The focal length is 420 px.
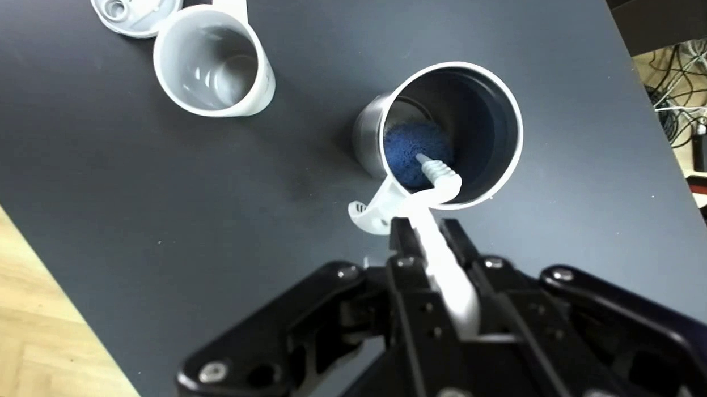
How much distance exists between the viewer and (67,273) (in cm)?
47.6

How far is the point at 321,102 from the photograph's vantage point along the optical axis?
457 millimetres

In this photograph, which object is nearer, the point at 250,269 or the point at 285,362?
the point at 285,362

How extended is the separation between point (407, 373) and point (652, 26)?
0.68 m

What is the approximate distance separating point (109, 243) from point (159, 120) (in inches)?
6.02

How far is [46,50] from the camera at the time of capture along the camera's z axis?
0.44m

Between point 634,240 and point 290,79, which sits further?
point 634,240

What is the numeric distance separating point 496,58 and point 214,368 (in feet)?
1.50

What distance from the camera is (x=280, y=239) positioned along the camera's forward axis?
18.87 inches

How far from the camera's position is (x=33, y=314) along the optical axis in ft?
4.03

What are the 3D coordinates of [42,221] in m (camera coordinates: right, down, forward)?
(-0.349, 0.026, 0.466)

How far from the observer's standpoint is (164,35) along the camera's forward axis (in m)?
0.32

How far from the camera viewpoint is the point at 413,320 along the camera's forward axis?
0.09 m

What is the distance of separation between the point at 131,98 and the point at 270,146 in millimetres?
157

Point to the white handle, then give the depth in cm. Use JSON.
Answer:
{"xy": [443, 265], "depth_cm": 13.6}

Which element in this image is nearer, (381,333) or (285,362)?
(285,362)

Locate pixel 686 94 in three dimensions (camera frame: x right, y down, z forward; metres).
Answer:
(0.976, -0.304, 1.225)

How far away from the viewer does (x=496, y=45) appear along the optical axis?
456mm
